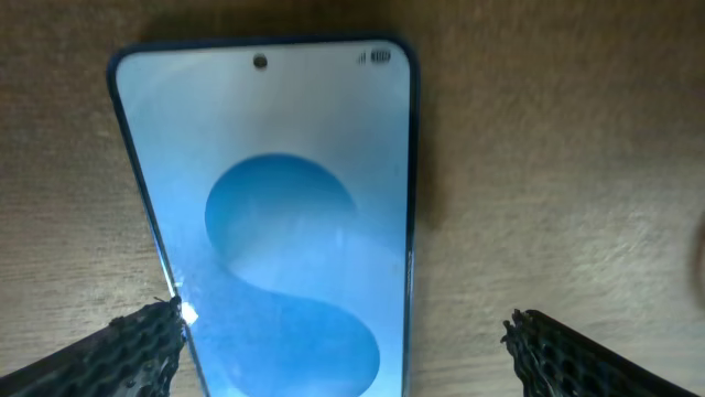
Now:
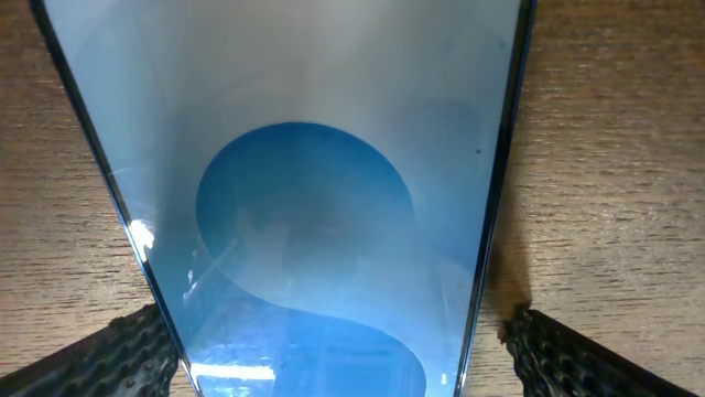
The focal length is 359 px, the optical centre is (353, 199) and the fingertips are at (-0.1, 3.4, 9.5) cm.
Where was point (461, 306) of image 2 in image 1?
[397, 283]
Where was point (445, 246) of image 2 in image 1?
[382, 238]
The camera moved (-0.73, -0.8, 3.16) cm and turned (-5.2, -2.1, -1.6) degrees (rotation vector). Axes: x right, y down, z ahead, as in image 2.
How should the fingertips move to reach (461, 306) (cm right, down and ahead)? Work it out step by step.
Same point in image 1: (397, 283)
Lens distortion: small
With the camera's turn undone = (397, 283) rotated by (5.2, 2.1, 1.6) degrees = (408, 251)
Shift in y = 251 - 306 = -55 px
Pixels from centre = 251 - 199 = 52 px
Depth = (focal length * move down - pixels from centre * move ahead) / shift = (359 * (-0.8) - 52 * 3.16) / (-55) = (-287.2 - 164.32) / (-55) = -451.52 / (-55) = 8.2 cm
Right of the camera = (x - centre x) * depth / focal length = (461 - 353) * 8.2 / 359 = 2.5 cm
Down from the camera = (y - centre y) * depth / focal length = (306 - 199) * 8.2 / 359 = 2.4 cm
Offset = (right, down, depth) - fingertips = (2.5, 2.4, 8.2) - (-0.1, 3.4, 9.5) = (2.6, -1.0, -1.3) cm
Between the fingers? maybe
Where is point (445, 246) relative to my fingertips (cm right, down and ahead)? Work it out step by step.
Same point in image 1: (382, 238)
Lens distortion: small
With the camera's turn undone = (382, 238) rotated by (5.2, 2.1, 1.6) degrees = (394, 206)
Shift in x = 394 - 445 = -51 px
Pixels from centre = 394 - 353 = 41 px
Depth = (focal length * move right - pixels from centre * move ahead) / shift = (359 * (-0.73) - 41 * 3.16) / (-51) = (-262.07 - 129.56) / (-51) = -391.63 / (-51) = 7.7 cm
Right of the camera = (x - centre x) * depth / focal length = (445 - 353) * 7.7 / 359 = 2.0 cm
Down from the camera = (y - centre y) * depth / focal length = (246 - 199) * 7.7 / 359 = 1.0 cm
Offset = (right, down, depth) - fingertips = (2.0, 1.0, 7.7) - (-0.1, 3.4, 9.5) = (2.1, -2.4, -1.8) cm
Between the fingers? no
